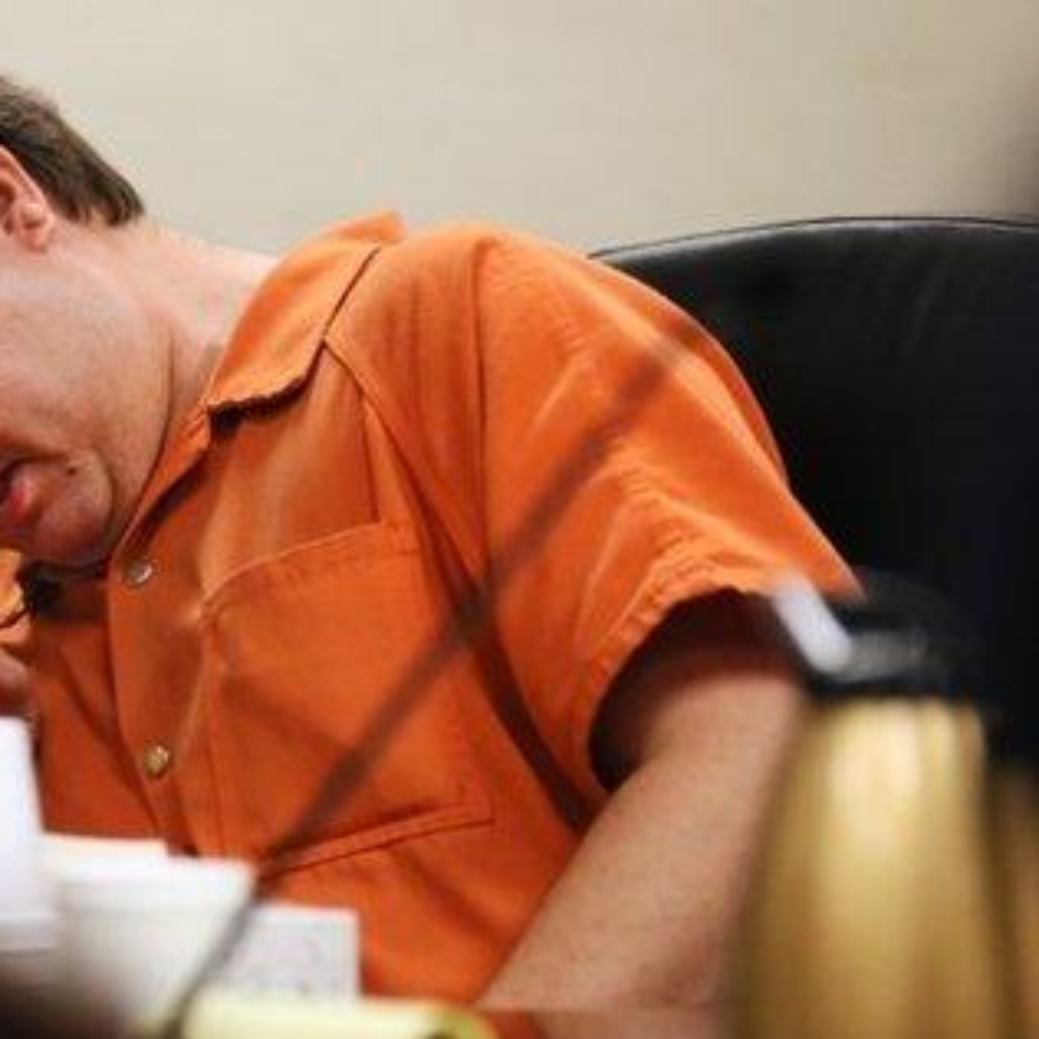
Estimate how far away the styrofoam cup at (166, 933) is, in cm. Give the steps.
Edge pixels: (55, 890), (251, 890)
True size ≈ 8.9 cm
Size in pixels = 251 - 55 = 196 px
Focal length ≈ 17500 px
Depth = focal length × true size / size in pixels = 17500 × 8.9 / 196 = 794.6 cm
